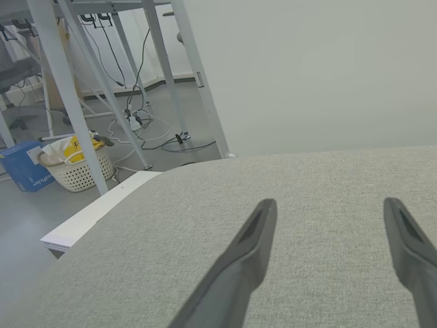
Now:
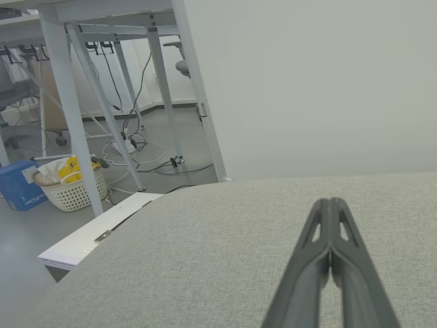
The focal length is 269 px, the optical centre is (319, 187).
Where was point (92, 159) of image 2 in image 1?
[95, 138]
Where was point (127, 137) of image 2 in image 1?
[131, 114]
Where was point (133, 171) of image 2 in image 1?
[138, 149]
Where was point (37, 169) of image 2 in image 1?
[42, 149]
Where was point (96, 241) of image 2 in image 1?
[97, 223]
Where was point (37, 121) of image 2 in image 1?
[43, 101]
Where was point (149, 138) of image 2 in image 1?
[154, 114]
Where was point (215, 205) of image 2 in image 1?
[210, 186]
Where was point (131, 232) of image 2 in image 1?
[119, 218]
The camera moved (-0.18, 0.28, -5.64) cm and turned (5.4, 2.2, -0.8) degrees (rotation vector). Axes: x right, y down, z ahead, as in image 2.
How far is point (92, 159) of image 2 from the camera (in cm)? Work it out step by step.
In image 1: (95, 138)
Lens distortion: too large to triangulate
Depth by eye: about 125.8 cm
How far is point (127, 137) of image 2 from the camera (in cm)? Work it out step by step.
In image 1: (131, 114)
Lens distortion: too large to triangulate
Depth by eye: about 199.5 cm
